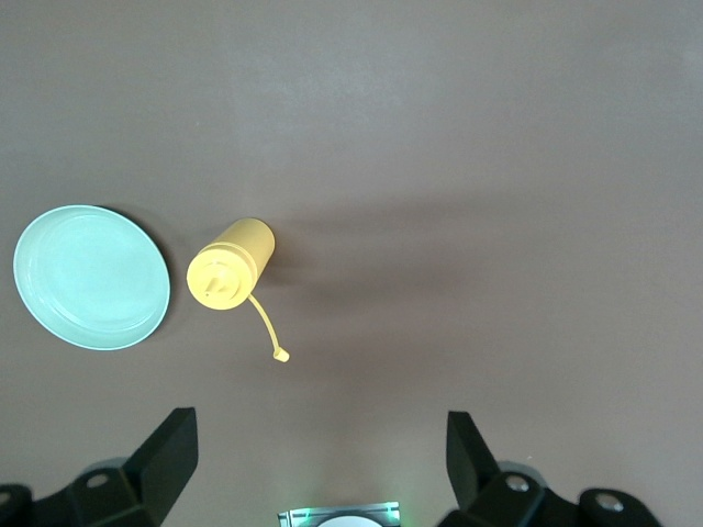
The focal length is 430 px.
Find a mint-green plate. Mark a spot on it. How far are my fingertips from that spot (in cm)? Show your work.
Where the fingertips would meet: pixel (326, 420), depth: about 16.4 cm
Mint-green plate: pixel (91, 273), depth: about 56.4 cm
Forward = object depth - fingertip depth = 56.4 - 16.4 = 40.0 cm
Right of the fingertips: about -34.0 cm
Down from the fingertips: about -4.9 cm
Distance = sqrt(forward^2 + right^2 + down^2) = sqrt(40.0^2 + (-34.0)^2 + (-4.9)^2) = 52.7 cm
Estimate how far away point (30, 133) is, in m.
0.519
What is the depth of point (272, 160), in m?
0.531
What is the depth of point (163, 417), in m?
0.638
